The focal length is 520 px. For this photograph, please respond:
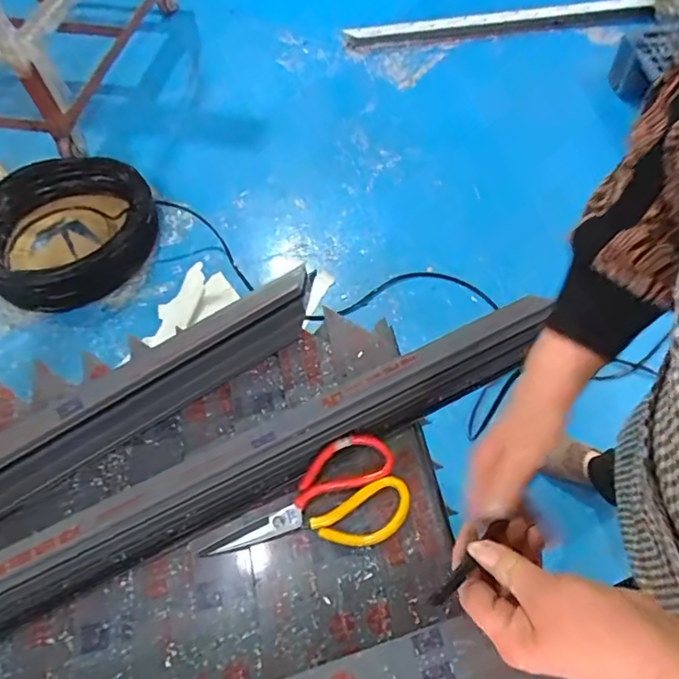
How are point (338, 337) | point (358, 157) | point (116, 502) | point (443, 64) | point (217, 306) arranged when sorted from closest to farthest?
point (116, 502) < point (338, 337) < point (217, 306) < point (358, 157) < point (443, 64)

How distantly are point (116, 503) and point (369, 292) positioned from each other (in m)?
0.977

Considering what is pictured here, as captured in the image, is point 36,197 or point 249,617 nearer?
point 249,617

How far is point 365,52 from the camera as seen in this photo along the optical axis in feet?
6.205

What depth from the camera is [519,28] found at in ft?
6.179

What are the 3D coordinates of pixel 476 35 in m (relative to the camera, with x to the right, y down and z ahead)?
(0.496, -1.098, 1.881)

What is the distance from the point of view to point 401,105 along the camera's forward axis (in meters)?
1.726

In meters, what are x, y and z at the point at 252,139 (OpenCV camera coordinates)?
(-0.283, -0.654, 1.739)

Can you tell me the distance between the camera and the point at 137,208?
4.720ft

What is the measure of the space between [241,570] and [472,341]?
0.327m

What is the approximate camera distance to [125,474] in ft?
1.873

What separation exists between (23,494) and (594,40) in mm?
2071

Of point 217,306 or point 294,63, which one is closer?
point 217,306

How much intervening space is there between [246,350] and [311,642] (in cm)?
31.6

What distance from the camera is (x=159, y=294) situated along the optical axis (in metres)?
1.429

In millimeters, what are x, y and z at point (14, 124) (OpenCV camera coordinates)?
(-921, -611, 1542)

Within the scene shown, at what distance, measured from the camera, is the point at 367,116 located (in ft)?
5.496

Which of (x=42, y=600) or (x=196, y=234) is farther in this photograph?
(x=196, y=234)

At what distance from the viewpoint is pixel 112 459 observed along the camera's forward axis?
58.2cm

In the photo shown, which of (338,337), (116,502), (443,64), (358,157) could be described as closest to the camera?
(116,502)

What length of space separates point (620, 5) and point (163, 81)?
1604 mm

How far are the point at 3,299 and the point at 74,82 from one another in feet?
2.920

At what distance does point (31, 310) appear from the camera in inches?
54.42
